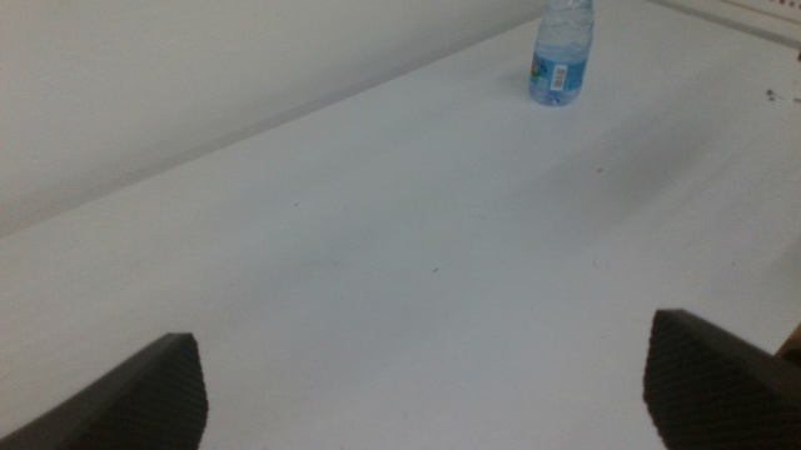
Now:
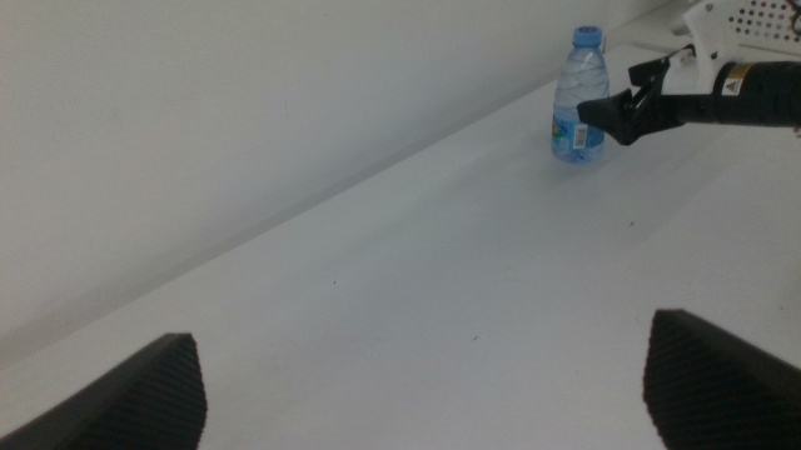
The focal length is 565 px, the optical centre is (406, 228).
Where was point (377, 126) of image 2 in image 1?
[351, 47]
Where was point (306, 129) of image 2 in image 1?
[274, 41]
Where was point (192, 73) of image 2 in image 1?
out of view
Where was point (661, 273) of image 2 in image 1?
[623, 220]
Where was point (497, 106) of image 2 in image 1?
[477, 40]
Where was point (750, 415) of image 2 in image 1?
on the gripper
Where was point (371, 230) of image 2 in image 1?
[336, 155]
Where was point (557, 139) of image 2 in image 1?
[535, 78]
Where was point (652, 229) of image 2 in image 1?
[619, 177]
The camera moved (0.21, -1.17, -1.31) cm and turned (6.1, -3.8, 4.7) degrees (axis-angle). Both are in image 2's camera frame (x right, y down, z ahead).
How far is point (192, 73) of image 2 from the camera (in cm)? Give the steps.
Same point in image 1: out of view, so can't triangulate
Depth: about 59.8 cm
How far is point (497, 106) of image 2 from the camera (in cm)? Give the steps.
Same point in image 1: (477, 40)
Lens distortion: small
Corrected for the turn = (477, 40) rotated by (-6.1, 3.8, -4.7) degrees = (500, 97)
Disparity in y = 97 - 106 = -9 px, too small to triangulate
Depth: about 92.0 cm
